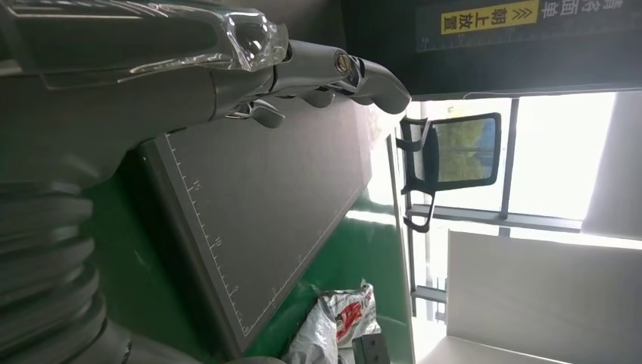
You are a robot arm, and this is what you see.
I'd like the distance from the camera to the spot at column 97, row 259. 22 centimetres
